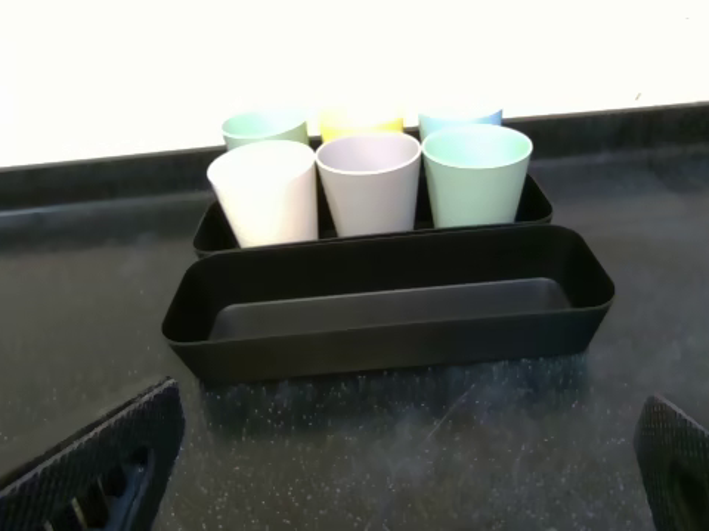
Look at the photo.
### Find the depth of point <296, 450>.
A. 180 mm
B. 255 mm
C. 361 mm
B

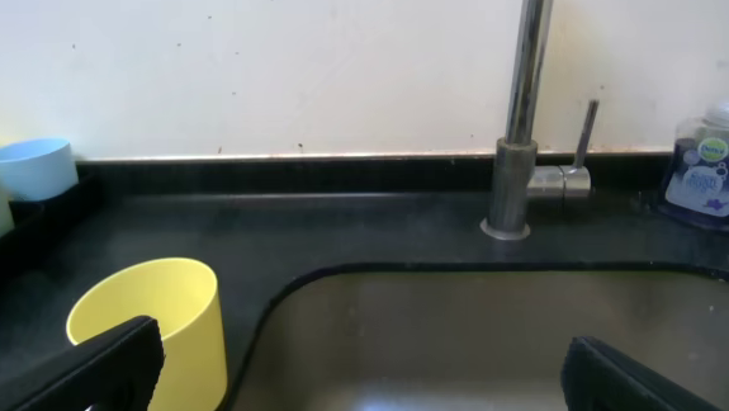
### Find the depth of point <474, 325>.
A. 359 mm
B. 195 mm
A

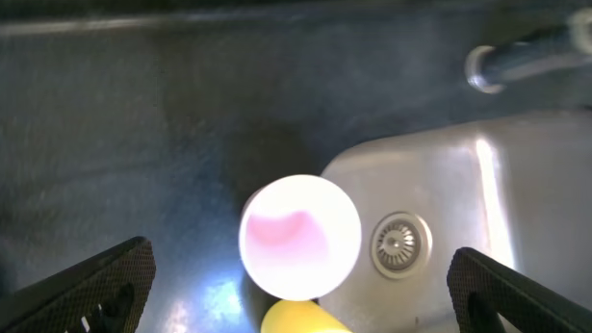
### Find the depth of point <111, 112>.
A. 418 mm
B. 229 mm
B

